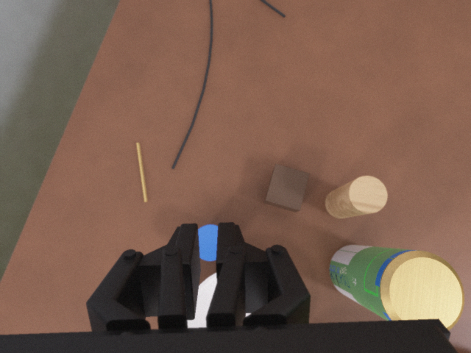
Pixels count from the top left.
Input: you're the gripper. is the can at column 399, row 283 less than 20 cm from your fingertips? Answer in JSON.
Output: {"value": true}
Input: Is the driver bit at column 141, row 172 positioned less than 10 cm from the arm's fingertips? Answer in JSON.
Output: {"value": false}
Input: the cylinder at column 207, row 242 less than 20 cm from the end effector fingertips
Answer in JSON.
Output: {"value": true}
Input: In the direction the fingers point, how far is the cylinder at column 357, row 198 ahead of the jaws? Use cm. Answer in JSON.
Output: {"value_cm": 11.8}
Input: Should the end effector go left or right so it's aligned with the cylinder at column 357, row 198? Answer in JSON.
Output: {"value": "right"}
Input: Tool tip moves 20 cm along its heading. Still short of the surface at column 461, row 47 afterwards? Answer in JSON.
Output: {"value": true}
